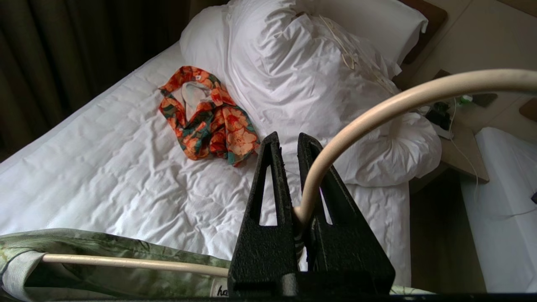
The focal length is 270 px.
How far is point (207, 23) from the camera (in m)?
1.054
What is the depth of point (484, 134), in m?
1.581
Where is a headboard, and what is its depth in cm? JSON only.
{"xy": [435, 14], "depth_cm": 126.6}
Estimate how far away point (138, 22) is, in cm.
167.2
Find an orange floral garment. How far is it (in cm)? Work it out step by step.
Location: (209, 123)
Endpoints: (178, 139), (232, 99)
Size in the image = sqrt((232 - 178)^2 + (139 - 99)^2) = 67 px
Real size ≈ 22.3 cm
Depth = focal length * real size / size in the image = 270 * 22.3 / 67 = 89.9 cm
